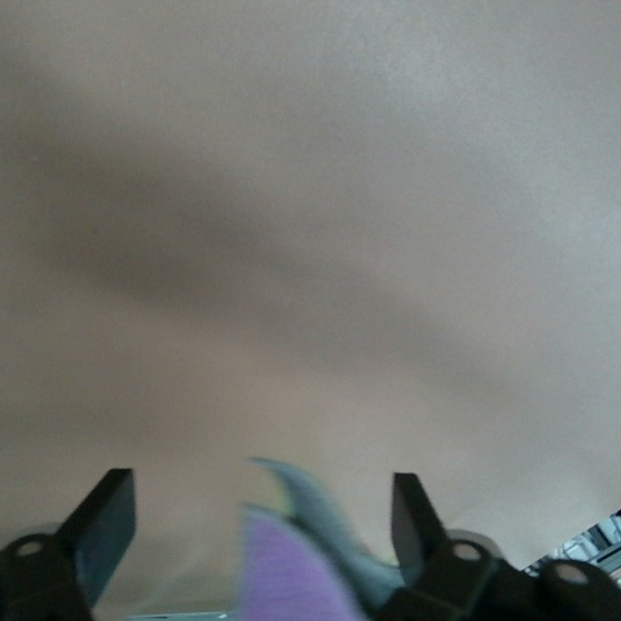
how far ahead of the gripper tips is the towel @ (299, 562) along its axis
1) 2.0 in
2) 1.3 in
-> 1) 2.0 in
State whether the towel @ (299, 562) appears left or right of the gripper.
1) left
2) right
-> 2) right
